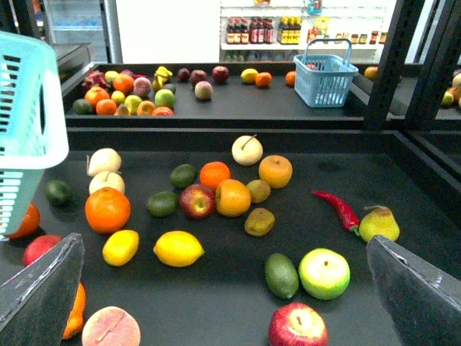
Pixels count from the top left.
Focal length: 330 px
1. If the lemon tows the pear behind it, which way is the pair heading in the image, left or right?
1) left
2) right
1
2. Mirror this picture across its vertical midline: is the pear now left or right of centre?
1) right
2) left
2
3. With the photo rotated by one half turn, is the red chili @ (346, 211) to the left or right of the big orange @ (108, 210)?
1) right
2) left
2
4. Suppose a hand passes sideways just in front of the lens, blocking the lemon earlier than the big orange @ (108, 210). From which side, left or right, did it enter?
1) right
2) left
1
